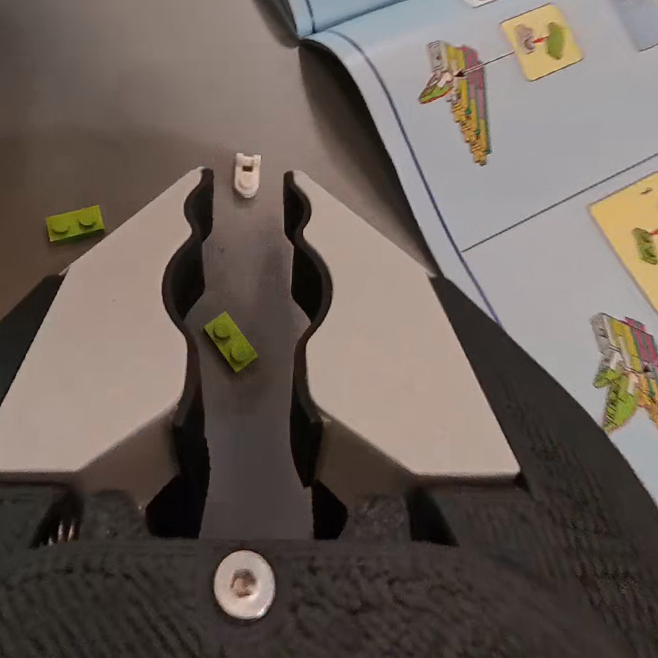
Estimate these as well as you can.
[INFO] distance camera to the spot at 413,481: 0.071 meters
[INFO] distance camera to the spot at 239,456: 0.152 meters
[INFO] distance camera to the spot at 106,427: 0.070 meters
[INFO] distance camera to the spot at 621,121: 0.191 meters
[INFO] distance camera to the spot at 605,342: 0.182 meters
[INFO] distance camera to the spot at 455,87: 0.169 meters
